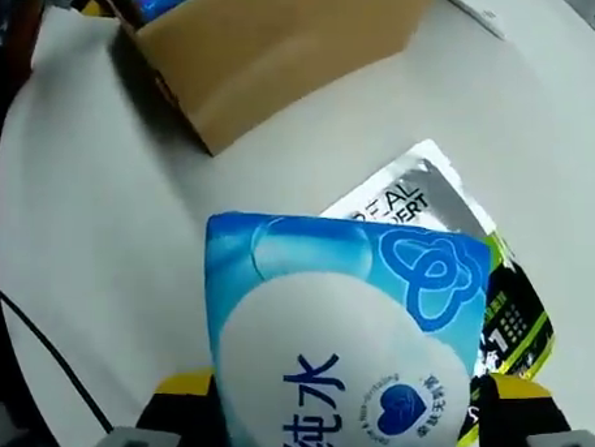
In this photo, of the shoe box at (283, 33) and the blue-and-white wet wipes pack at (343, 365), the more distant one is the shoe box.
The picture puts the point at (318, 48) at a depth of 12.1 centimetres.
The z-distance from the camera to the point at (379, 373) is 5.7 centimetres.
